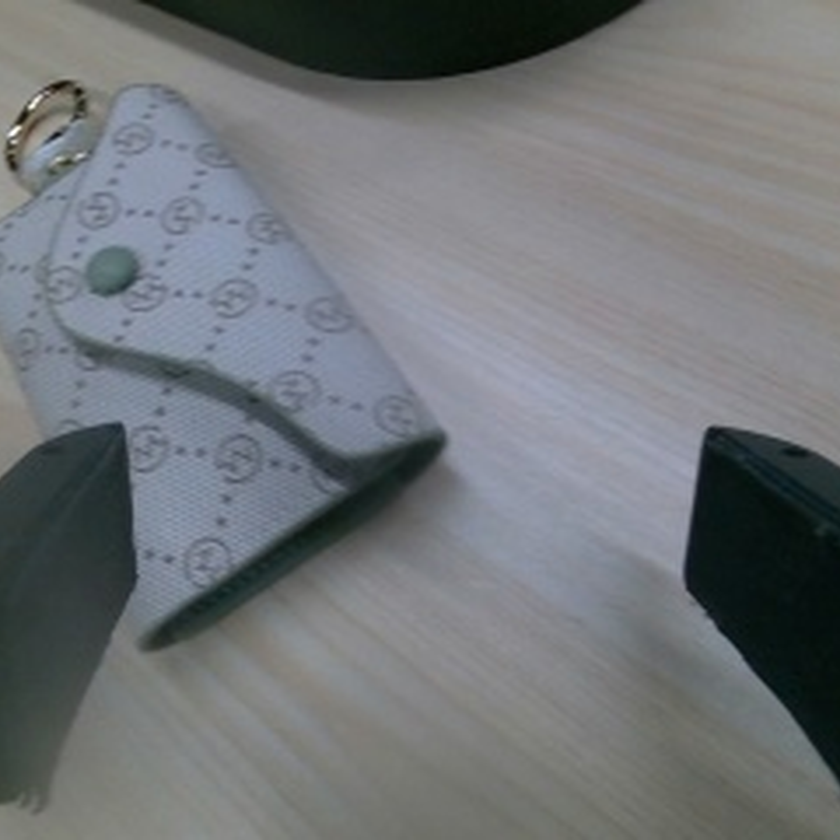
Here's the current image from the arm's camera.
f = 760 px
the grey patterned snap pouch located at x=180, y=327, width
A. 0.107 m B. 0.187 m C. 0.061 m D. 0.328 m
C
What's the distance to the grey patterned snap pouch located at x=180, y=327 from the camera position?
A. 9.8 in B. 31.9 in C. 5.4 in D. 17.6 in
C
